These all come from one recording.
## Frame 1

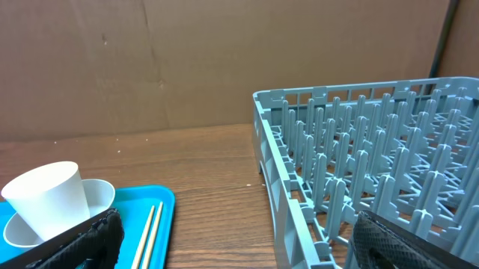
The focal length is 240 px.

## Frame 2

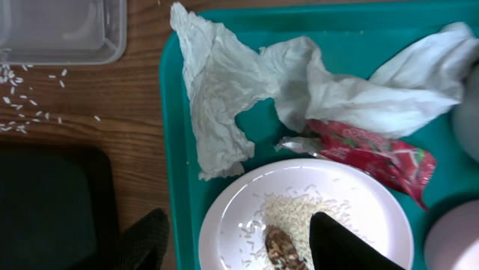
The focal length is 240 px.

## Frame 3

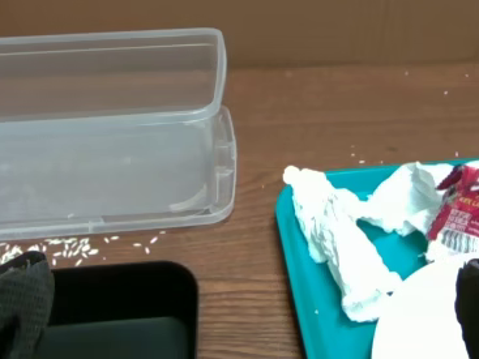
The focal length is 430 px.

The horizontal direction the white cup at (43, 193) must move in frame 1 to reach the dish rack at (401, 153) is right.
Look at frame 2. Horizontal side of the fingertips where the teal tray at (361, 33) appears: right
